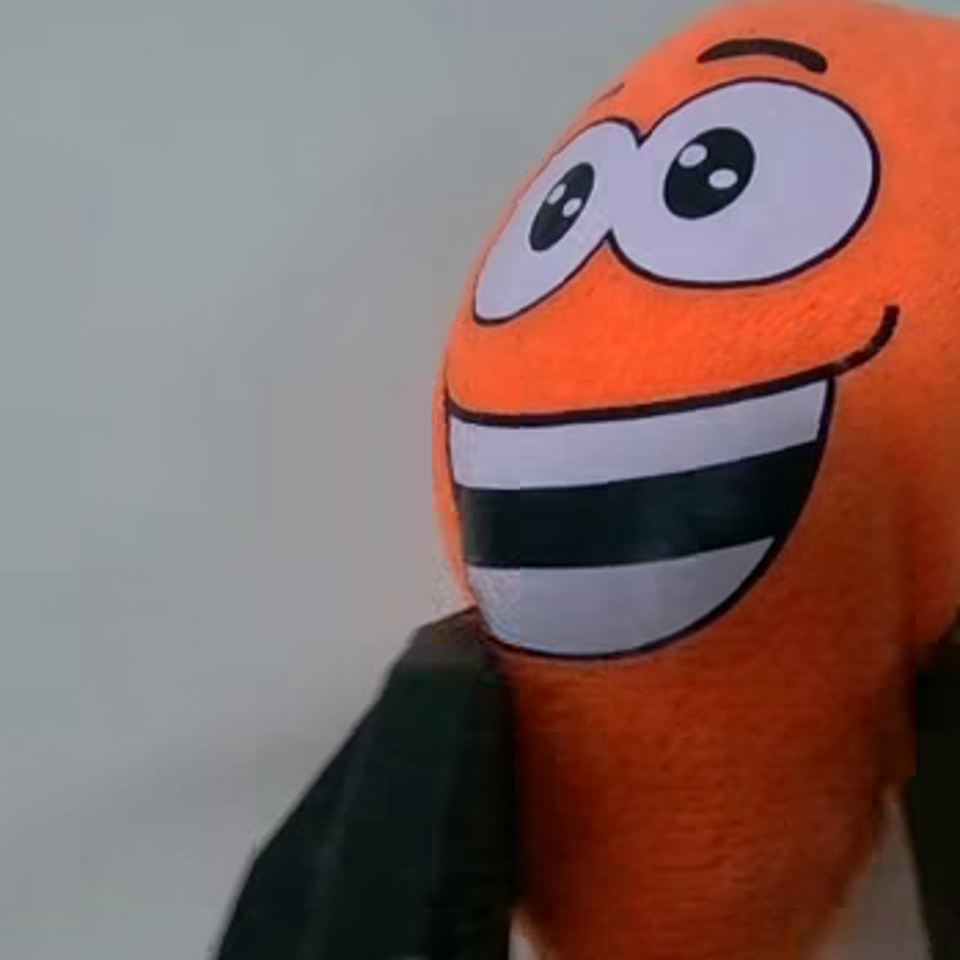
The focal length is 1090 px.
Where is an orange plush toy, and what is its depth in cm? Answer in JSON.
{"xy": [788, 317], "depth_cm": 8.4}
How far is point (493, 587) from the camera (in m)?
0.08
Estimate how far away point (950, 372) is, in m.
0.08
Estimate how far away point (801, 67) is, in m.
0.10
